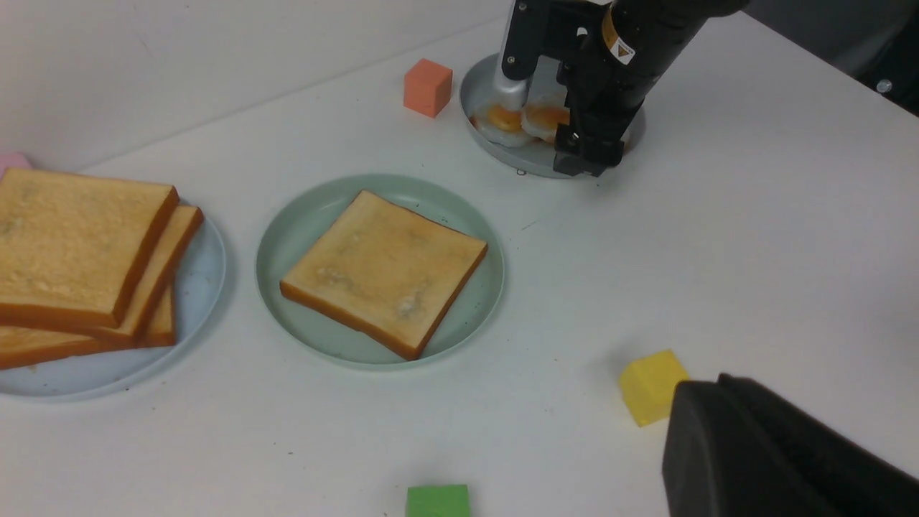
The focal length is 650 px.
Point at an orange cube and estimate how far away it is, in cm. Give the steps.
Location: (428, 86)
Edges: (417, 111), (437, 63)
Apparent size = √((437 − 417)² + (111 − 63)²) = 52 px
True size ≈ 4.9 cm
Depth = focal length × true size / apparent size = 650 × 4.9 / 52 = 61.3 cm
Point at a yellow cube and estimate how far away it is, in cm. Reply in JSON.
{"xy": [650, 385], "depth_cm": 43.3}
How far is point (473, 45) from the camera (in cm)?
72.7
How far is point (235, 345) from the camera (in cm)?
45.7
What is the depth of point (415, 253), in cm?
49.8
